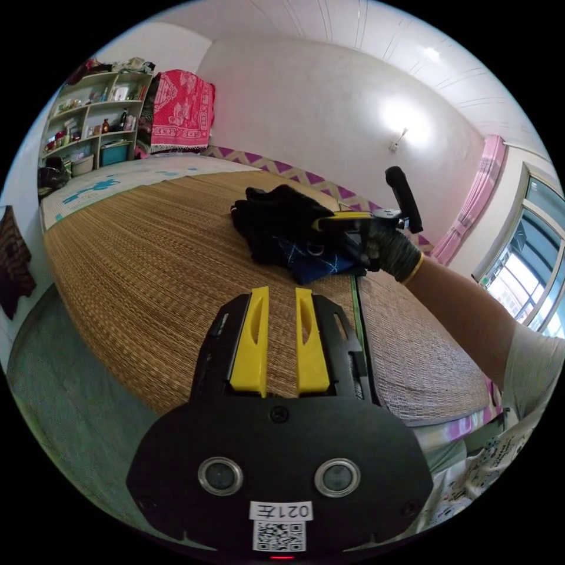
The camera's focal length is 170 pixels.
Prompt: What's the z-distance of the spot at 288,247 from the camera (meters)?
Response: That's 0.418 m.

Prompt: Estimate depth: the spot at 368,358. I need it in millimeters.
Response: Roughly 324 mm.

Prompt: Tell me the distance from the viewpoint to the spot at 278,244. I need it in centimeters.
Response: About 41.4 cm.

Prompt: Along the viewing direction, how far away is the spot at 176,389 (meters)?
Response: I'd estimate 0.170 m.

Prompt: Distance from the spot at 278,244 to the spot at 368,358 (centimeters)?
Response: Somewhere around 34.4 cm.

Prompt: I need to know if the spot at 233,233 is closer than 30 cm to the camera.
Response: no

